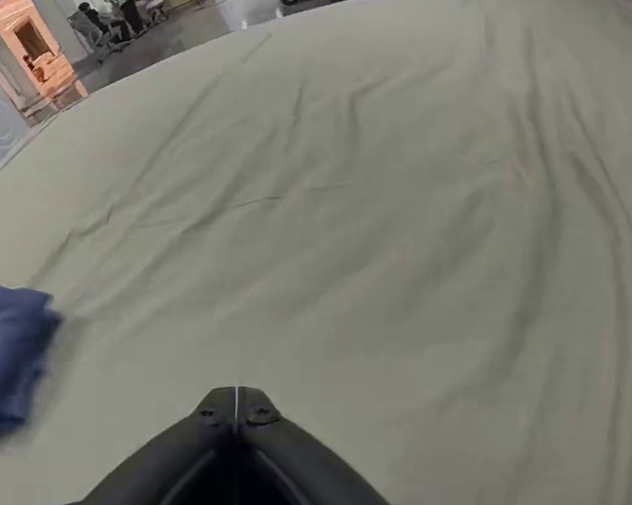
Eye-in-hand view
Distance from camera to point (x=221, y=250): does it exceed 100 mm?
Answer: yes
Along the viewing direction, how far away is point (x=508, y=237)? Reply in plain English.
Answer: Its depth is about 231 mm.
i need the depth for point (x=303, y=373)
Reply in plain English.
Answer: That's 204 mm.
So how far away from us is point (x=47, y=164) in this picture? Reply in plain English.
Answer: Roughly 611 mm.
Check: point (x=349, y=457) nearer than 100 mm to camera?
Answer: no
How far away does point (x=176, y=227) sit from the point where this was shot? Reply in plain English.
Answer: Estimated at 324 mm.
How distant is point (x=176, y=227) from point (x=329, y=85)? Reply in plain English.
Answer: It's about 280 mm.
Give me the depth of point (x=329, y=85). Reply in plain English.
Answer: About 451 mm from the camera.
